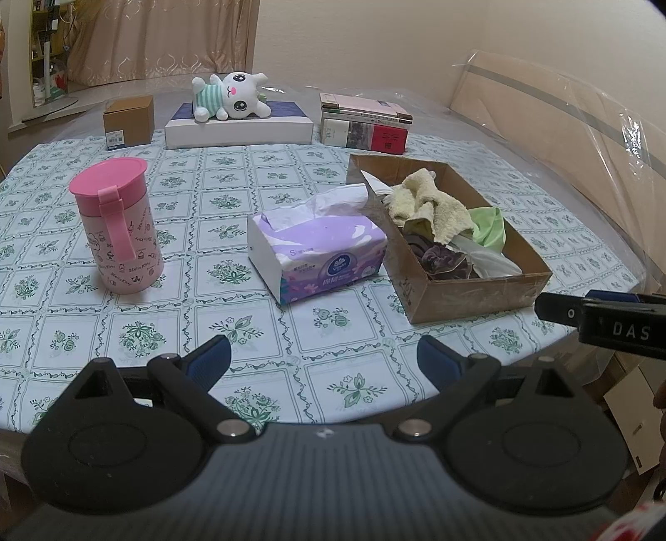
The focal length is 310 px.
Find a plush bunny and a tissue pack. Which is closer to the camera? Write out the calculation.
Plush bunny: at (234, 96), depth: about 61.7 cm
Tissue pack: at (315, 256), depth: about 30.8 cm
Compare the depths: 30.8 < 61.7
Closer to the camera: tissue pack
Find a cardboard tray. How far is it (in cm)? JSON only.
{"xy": [426, 299], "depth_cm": 31.1}
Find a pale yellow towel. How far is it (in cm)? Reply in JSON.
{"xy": [421, 209], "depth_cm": 40.1}
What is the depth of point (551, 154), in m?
1.067
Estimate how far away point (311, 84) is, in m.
1.411
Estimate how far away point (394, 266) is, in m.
0.367
